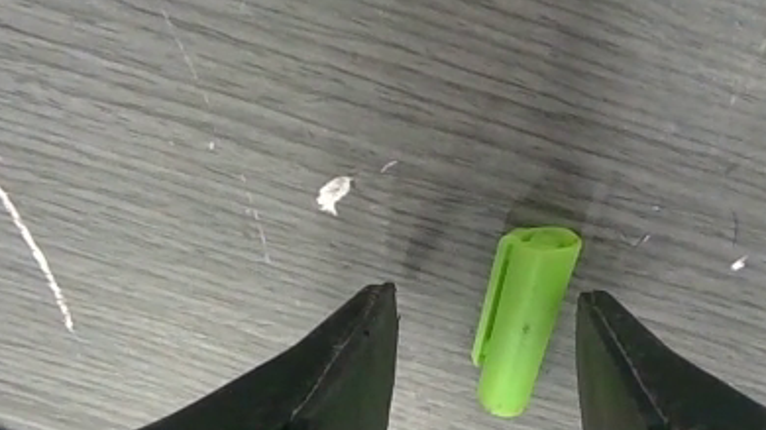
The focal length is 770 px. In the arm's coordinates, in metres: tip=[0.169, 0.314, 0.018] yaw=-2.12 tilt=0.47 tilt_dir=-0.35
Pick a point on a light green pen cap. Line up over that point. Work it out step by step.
Light green pen cap: at (535, 262)
Spot straight below the gripper: (485, 300)
Gap right in the picture: about 0.009 m
Gap up in the picture: about 0.012 m
Picture right, in the arm's axes = (cos(yaw), sin(yaw)) = (cos(-2.12), sin(-2.12)) = (-0.522, -0.853)
Picture up, in the arm's axes = (-sin(yaw), cos(yaw)) = (0.853, -0.522)
Move = gap right * picture right + gap up * picture up = 0.009 * (-0.522, -0.853) + 0.012 * (0.853, -0.522) = (0.006, -0.014) m
Target = tip + move = (0.169, 0.314) + (0.006, -0.014) = (0.175, 0.300) m
Distance to move = sqrt(0.006^2 + (-0.014)^2) = 0.015 m
Lined up before moving (within 0.02 m)? 0.015 < 0.02, so yes
